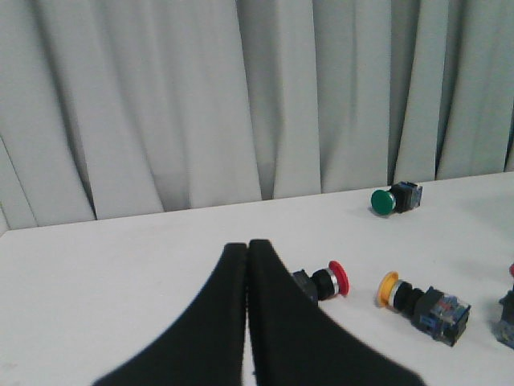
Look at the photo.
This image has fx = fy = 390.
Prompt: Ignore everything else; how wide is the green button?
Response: approx. 3.5 centimeters

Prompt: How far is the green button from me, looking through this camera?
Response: approx. 57.2 centimeters

